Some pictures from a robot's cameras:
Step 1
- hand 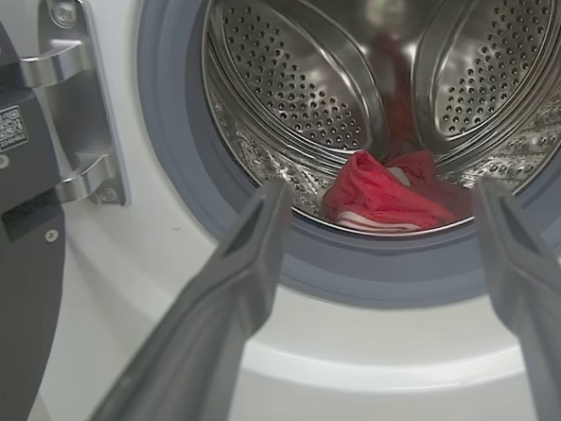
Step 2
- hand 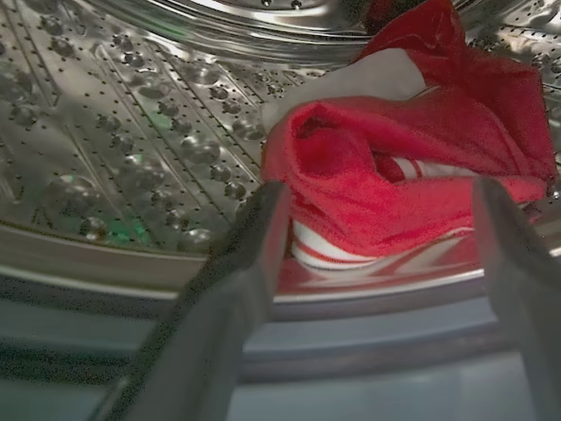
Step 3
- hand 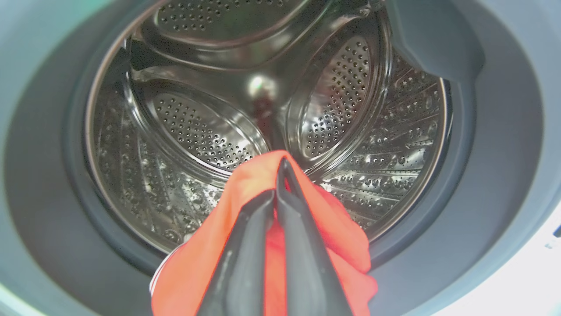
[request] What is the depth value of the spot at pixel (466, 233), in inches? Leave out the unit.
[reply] 6.9
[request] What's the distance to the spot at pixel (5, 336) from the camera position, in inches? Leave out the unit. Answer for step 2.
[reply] 6.2
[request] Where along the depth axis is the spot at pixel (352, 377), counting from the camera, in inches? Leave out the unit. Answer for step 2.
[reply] 7.0
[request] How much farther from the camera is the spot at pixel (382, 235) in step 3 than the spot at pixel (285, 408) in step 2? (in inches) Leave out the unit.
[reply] 3.5
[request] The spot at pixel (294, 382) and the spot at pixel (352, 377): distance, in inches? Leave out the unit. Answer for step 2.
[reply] 0.8
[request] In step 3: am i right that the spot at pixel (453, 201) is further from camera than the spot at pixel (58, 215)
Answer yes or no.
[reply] yes
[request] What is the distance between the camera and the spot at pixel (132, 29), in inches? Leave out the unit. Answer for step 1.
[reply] 11.9
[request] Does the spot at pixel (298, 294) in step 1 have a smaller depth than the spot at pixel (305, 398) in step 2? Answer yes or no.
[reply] no
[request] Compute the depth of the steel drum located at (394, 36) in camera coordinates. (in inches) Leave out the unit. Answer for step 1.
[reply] 24.8
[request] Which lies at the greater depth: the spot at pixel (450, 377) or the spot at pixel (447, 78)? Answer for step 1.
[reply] spot at pixel (447, 78)
